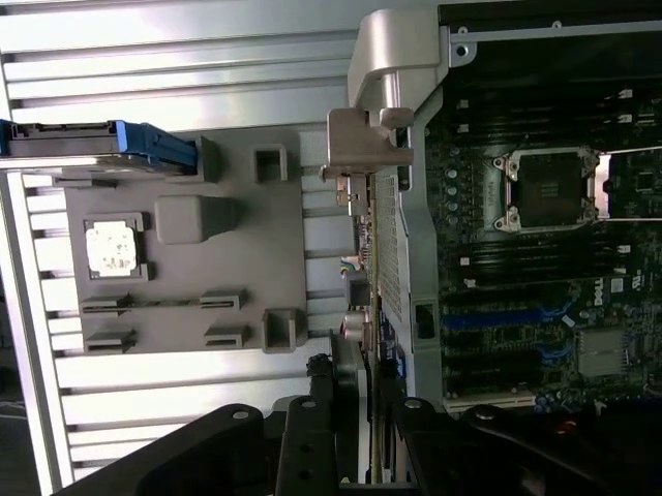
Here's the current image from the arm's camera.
depth to the spot at pixel (532, 79): 34 cm
estimated depth of the spot at pixel (549, 112): 36 cm
the spot at pixel (636, 162) camera distance: 37 cm
depth at the spot at pixel (636, 375): 40 cm
